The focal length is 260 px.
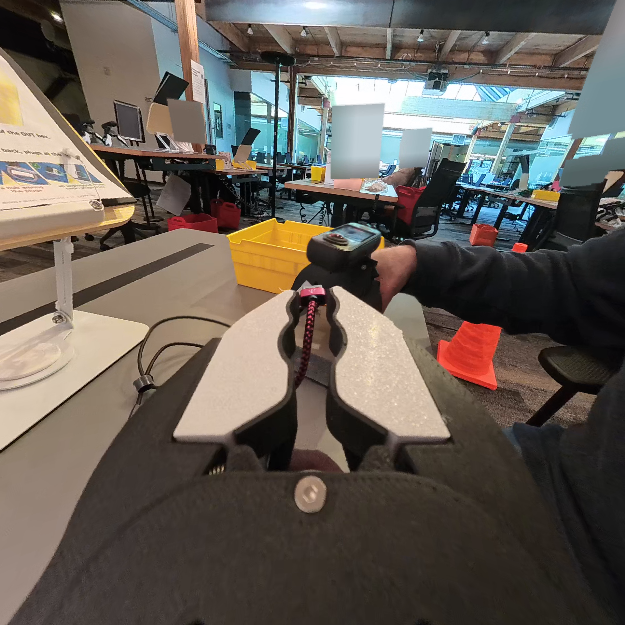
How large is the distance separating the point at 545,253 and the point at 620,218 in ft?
9.576

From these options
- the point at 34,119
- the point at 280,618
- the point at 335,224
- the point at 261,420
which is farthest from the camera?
the point at 335,224

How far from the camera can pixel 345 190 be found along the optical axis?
1.674 meters

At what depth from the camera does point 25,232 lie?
0.243m

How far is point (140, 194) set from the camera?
8.156ft

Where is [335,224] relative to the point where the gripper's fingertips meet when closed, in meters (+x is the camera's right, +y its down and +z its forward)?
(0.167, -0.626, 1.746)

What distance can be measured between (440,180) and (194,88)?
370.0 centimetres

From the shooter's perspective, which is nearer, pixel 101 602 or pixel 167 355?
pixel 101 602

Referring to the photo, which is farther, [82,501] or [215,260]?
[215,260]

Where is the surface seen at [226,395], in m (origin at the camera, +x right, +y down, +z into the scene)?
(-0.024, 0.023, 0.072)

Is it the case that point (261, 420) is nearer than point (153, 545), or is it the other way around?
point (153, 545)

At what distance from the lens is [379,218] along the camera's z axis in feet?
8.145

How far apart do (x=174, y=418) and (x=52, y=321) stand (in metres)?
0.467

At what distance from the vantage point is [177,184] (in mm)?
3266

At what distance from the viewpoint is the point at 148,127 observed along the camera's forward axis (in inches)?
85.15

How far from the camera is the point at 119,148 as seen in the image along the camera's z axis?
1857mm

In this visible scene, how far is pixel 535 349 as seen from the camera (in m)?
1.738

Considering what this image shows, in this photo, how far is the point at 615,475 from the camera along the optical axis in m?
0.193

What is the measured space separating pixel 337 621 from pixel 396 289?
34.0cm

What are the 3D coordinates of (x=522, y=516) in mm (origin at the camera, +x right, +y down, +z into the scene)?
(40, 38, 49)

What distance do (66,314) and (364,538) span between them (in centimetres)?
46.4

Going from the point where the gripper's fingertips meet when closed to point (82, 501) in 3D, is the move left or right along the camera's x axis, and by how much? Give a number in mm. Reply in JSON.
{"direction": "left", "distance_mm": 46}

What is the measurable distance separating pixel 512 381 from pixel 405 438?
177.0 cm

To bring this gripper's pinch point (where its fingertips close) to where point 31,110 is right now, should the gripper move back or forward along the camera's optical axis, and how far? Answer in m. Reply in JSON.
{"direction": "forward", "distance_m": 0.159}

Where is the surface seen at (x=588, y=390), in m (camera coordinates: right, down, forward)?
(0.300, 0.085, 0.285)

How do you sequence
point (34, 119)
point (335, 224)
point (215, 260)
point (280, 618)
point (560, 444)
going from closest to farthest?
point (280, 618)
point (560, 444)
point (34, 119)
point (215, 260)
point (335, 224)

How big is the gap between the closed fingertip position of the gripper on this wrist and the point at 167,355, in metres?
0.293
